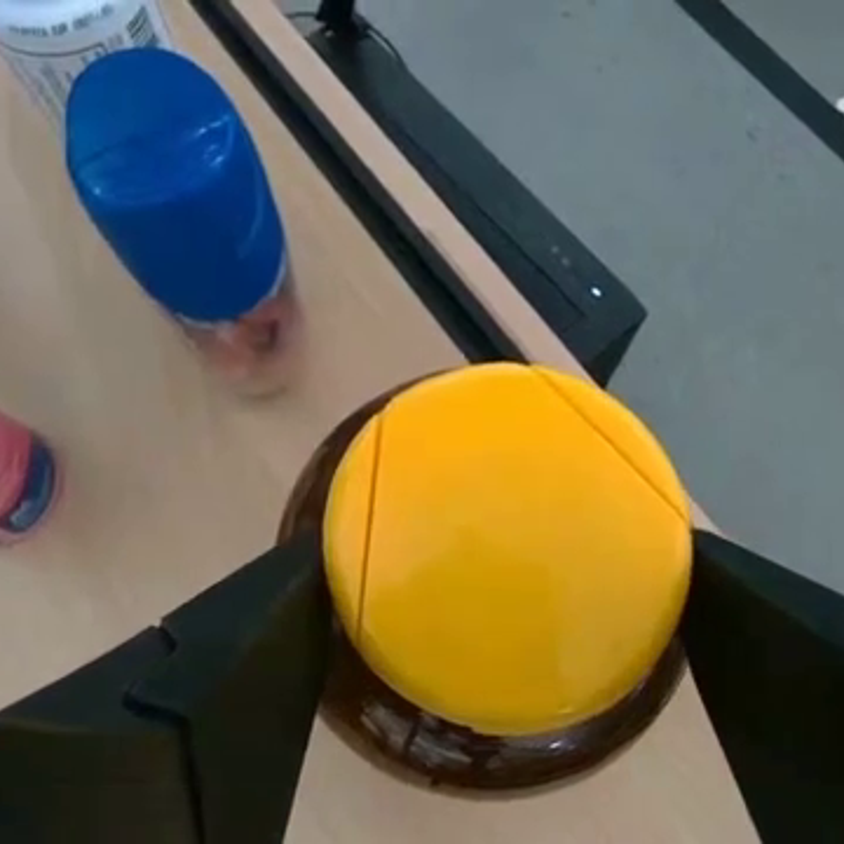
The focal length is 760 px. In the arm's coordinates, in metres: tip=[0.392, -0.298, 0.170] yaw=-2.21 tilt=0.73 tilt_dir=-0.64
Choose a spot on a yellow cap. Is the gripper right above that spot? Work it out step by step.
Yellow cap: pixel (507, 545)
Where the gripper would land: (514, 554)
Offset right in the image ≈ -0.003 m
Offset up in the image ≈ -0.002 m
Image right, in the arm's axes = (cos(yaw), sin(yaw)) = (cos(-2.21), sin(-2.21)) = (-0.597, -0.803)
Image up, in the arm's axes = (-sin(yaw), cos(yaw)) = (0.803, -0.597)
Move = offset right × image right + offset up × image up = -0.003 × (-0.597, -0.803) + (-0.002) × (0.803, -0.597) = (0.000, 0.004) m
Target = tip + move = (0.392, -0.298) + (0.000, 0.004) = (0.392, -0.294) m
Distance to move = √(0.000² + 0.004²) = 0.004 m
Lined up (within 0.02 m)? 0.004 < 0.02, so yes
